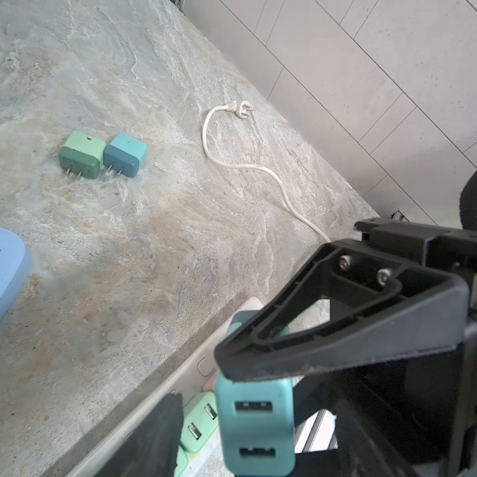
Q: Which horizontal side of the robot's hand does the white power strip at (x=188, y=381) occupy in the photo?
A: Left
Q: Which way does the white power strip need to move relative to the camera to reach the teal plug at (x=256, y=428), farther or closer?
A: Closer
